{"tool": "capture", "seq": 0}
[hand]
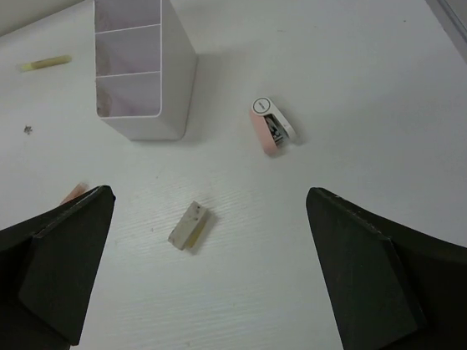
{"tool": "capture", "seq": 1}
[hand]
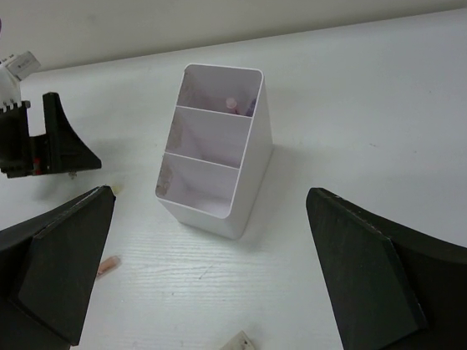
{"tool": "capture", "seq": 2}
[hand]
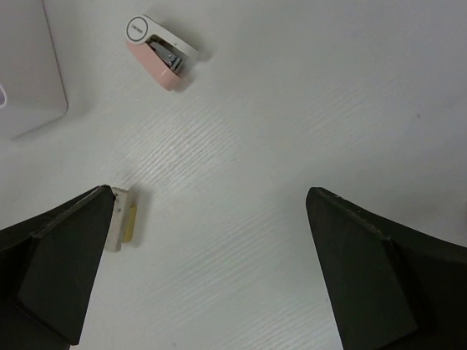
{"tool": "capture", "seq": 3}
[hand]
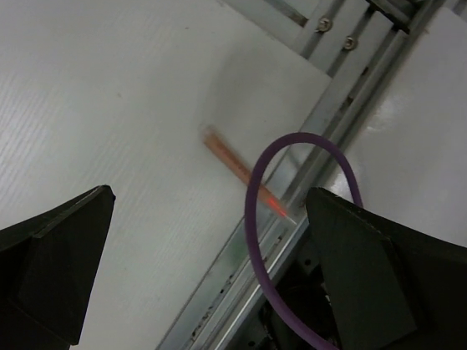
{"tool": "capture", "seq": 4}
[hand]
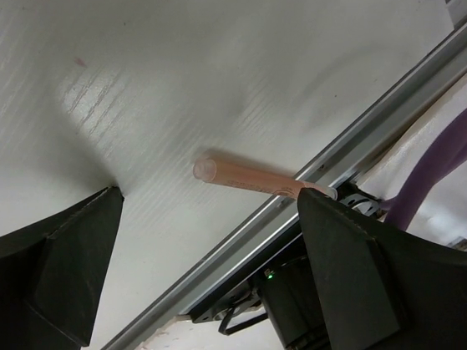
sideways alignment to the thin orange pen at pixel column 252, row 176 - Right 23 millimetres
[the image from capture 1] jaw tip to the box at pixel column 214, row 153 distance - 288 millimetres
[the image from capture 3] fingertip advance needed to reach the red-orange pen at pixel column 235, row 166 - 86 millimetres
